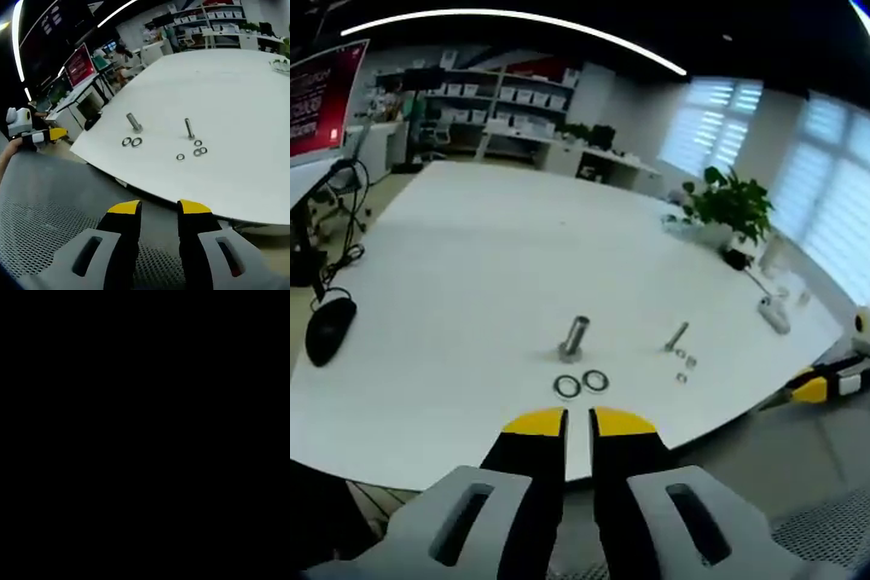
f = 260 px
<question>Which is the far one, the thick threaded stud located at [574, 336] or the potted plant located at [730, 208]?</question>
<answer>the potted plant</answer>
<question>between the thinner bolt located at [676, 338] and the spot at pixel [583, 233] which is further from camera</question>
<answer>the spot at pixel [583, 233]</answer>
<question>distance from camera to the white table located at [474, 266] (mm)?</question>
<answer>~431 millimeters</answer>
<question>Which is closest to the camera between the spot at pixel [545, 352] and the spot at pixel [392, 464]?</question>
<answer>the spot at pixel [392, 464]</answer>
